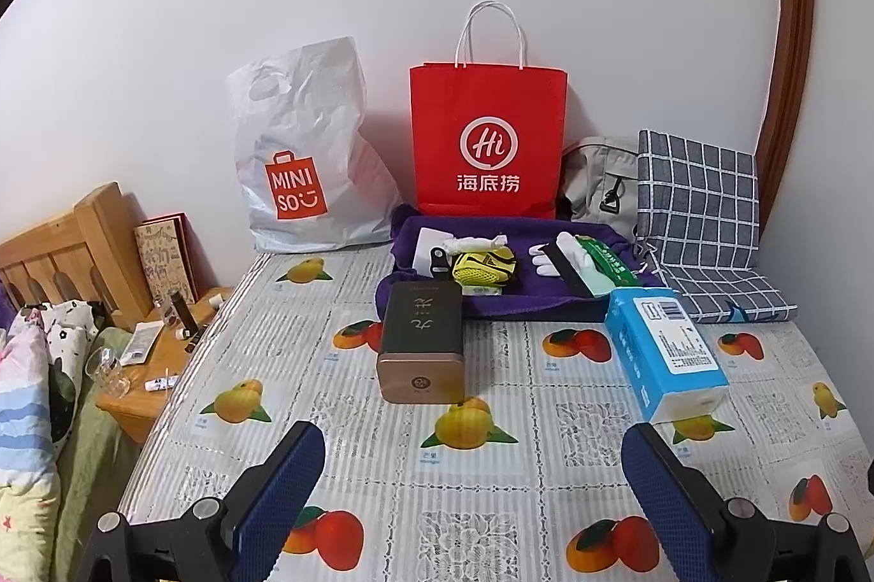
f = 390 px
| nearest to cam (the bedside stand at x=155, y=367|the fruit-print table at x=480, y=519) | The fruit-print table. |
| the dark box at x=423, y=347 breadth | 3 in. |
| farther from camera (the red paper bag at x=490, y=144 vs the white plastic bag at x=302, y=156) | The red paper bag. |
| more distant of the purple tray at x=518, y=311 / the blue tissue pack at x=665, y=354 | The purple tray. |
